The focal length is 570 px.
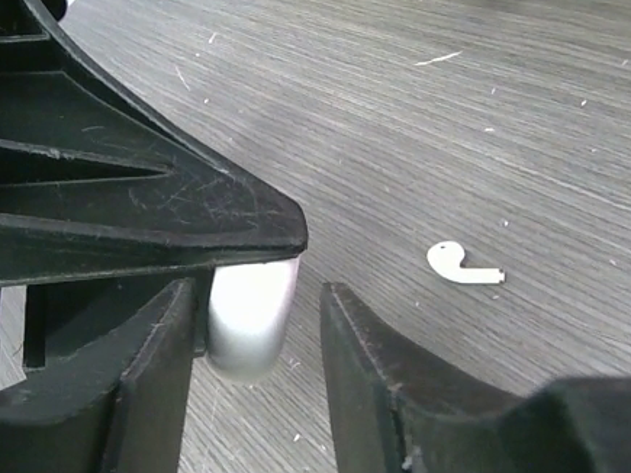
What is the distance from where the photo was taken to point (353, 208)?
296mm

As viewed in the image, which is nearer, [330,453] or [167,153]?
[167,153]

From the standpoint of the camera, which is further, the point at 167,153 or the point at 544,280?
the point at 544,280

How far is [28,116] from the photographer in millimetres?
133

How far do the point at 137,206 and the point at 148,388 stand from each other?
0.048m

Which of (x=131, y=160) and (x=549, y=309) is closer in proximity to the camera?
(x=131, y=160)

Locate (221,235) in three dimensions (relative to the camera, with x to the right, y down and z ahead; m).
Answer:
(-0.021, 0.000, 0.125)

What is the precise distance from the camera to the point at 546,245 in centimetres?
24.6

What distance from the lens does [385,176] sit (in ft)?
0.974

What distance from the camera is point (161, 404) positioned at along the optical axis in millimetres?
102

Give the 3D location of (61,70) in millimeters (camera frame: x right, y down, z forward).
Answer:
(-66, -43, 142)

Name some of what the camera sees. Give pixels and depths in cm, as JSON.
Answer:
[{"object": "case", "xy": [245, 314], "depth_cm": 13.1}]

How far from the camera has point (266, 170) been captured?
33.4cm

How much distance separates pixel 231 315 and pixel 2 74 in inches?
3.36

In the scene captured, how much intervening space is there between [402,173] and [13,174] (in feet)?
0.679

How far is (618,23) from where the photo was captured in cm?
28.6

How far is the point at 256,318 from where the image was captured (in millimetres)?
131

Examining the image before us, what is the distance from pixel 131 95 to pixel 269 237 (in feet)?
0.167
